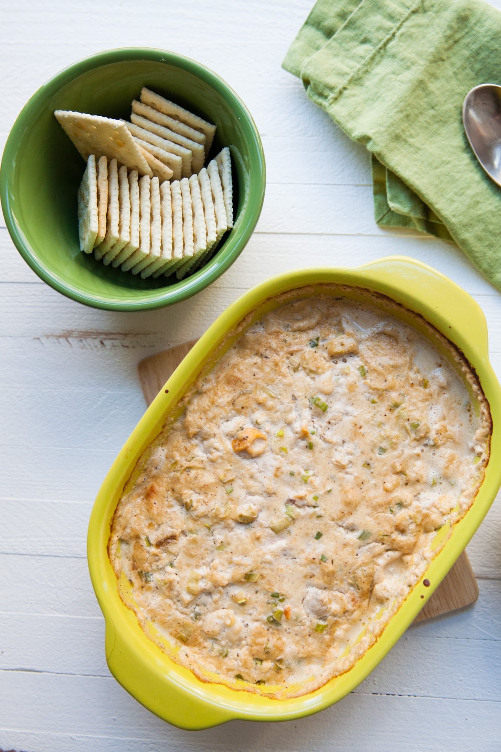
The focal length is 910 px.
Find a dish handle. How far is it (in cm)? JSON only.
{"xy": [432, 297], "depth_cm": 42.2}
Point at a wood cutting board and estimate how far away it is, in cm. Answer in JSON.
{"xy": [447, 589], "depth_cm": 46.9}
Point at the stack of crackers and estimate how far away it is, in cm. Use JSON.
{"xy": [151, 188], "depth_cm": 44.2}
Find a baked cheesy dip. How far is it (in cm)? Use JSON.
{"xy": [301, 492], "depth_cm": 43.7}
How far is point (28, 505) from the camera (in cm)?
48.6
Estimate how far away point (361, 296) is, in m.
0.44
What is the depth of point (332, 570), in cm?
43.5
